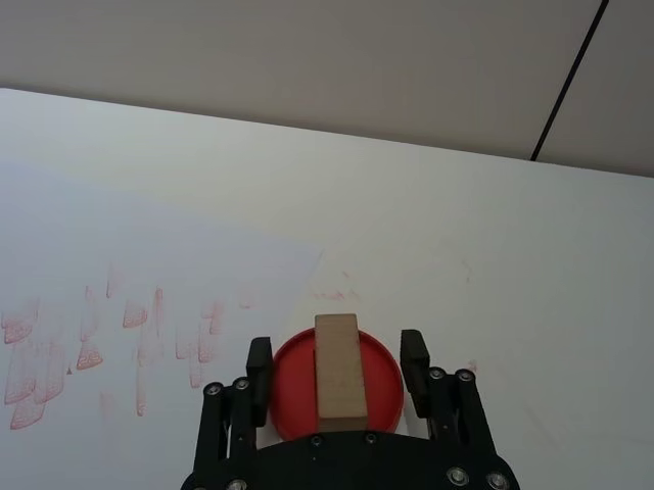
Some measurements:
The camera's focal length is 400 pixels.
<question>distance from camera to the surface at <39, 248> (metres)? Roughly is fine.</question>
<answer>0.26 metres</answer>
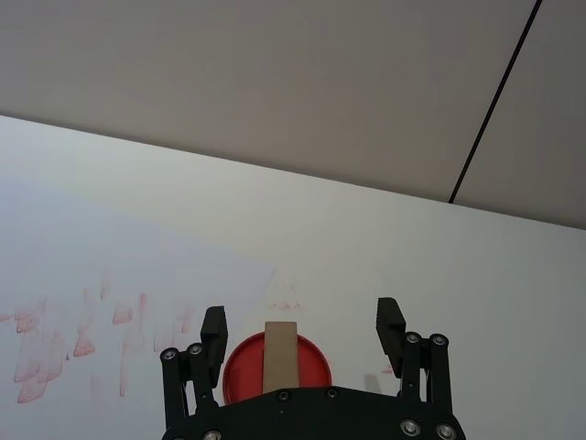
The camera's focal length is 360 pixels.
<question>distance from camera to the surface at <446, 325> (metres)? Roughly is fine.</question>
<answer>0.27 metres</answer>
